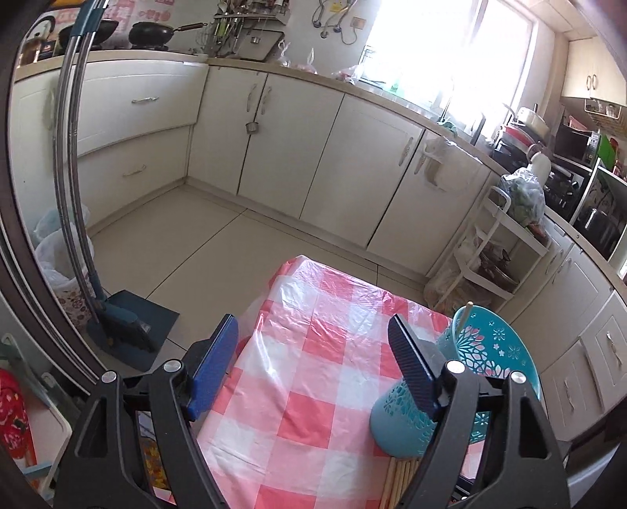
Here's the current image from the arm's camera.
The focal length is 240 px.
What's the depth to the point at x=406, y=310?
about 395 mm
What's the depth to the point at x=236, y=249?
about 1026 mm
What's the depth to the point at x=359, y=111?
about 873 mm
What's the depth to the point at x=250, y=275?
about 940 mm
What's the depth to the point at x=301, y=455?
about 175 mm
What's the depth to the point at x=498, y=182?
about 829 mm
